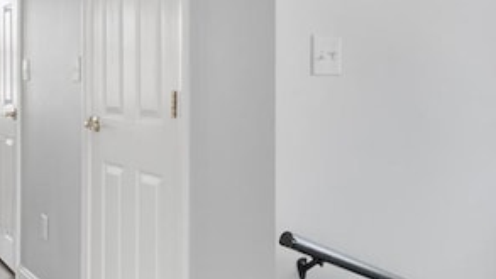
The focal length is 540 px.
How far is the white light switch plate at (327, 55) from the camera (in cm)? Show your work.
Opposite edges: (325, 36), (325, 75)
Actual size ≈ 12.2 cm
Apparent size = 75 − 36 = 39 px
Distance = focal length × actual size / apparent size = 540 × 12.2 / 39 = 168.9 cm
